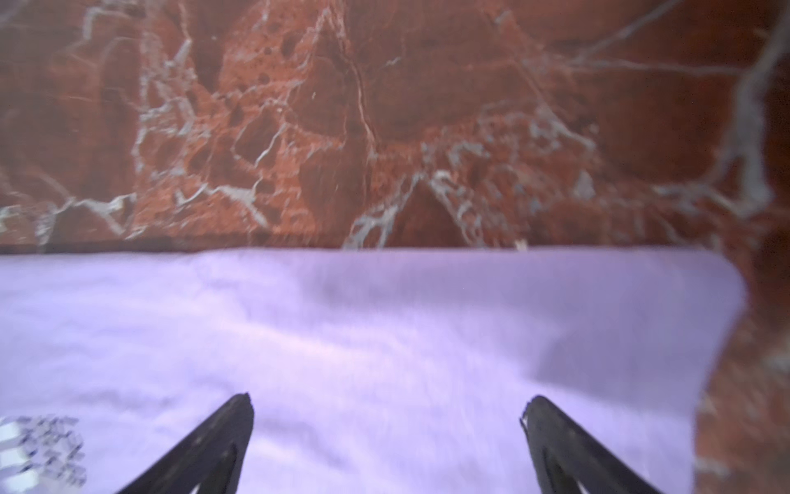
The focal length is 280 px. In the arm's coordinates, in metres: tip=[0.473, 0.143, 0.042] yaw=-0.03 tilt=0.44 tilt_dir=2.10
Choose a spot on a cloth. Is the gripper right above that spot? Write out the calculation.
Cloth: at (391, 355)
Spot straight below the gripper: (397, 366)
Gap right in the image ~ -0.003 m
Gap up in the image ~ 0.004 m
Image right, in the arm's axes = (cos(yaw), sin(yaw)) = (cos(-0.03), sin(-0.03)) = (1.000, -0.030)
Image up, in the arm's axes = (-sin(yaw), cos(yaw)) = (0.030, 1.000)
Move = gap right * image right + gap up * image up = -0.003 * (1.000, -0.030) + 0.004 * (0.030, 1.000) = (-0.003, 0.004) m
New position = tip + move = (0.473, 0.143) + (-0.003, 0.004) = (0.470, 0.147) m
Distance to move = sqrt((-0.003)**2 + 0.004**2) = 0.005 m
Lined up (within 0.02 m)? 0.005 < 0.02, so yes
